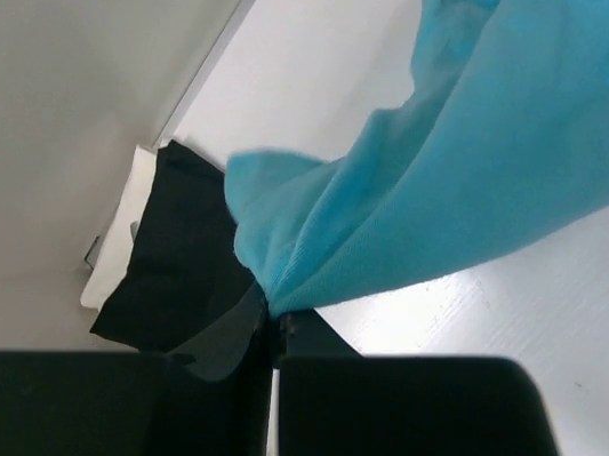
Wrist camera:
the folded black garment at (178, 260) depth estimate:
53.2 centimetres
pixel (247, 334) z-depth:
9.0 centimetres
pixel (227, 60) behind pixel (501, 369) (depth):
52.0 centimetres
range the folded black garment at (178, 260) to pixel (161, 17):
27.4 centimetres
lens-to-pixel (161, 17) distance:
48.7 centimetres
nearer to lens (pixel (342, 0) / pixel (111, 449)):
Pixel (111, 449)
distance from camera to pixel (533, 73):
21.9 centimetres
pixel (111, 449) → pixel (342, 0) length:
53.7 centimetres
